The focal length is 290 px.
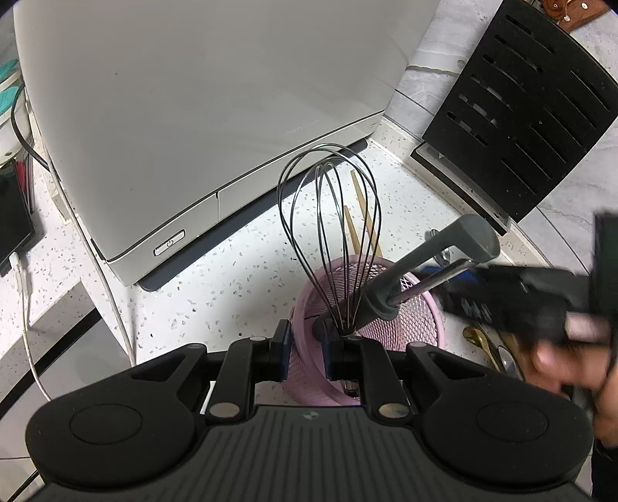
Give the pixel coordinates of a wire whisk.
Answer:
[328, 216]

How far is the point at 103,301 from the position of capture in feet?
0.657

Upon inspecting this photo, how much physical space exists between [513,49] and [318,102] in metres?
0.213

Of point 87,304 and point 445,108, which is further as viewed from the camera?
point 445,108

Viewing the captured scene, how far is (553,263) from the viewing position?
31.7cm

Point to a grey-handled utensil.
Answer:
(429, 267)

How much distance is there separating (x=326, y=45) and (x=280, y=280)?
19.7cm

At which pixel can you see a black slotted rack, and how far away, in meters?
[522,108], 0.209 meters

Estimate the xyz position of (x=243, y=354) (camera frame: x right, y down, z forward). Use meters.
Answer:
(-0.022, 0.032, 0.092)

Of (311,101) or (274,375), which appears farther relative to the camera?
(311,101)

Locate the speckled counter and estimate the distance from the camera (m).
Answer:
(232, 270), 0.248 m

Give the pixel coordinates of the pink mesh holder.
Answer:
[402,309]

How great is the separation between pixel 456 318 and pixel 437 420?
10.45 inches

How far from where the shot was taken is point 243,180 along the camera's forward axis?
0.226 meters

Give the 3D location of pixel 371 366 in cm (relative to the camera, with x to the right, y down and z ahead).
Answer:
(1.9, 3.3, 8.3)

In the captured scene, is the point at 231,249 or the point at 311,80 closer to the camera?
the point at 311,80

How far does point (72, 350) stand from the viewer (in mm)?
245

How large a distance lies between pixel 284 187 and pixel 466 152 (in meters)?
0.214

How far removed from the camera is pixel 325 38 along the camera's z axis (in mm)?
157

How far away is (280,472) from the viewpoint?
0.138 feet

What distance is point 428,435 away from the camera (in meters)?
0.049

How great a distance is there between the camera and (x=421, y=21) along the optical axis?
0.710 ft

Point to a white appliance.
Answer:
[193, 97]
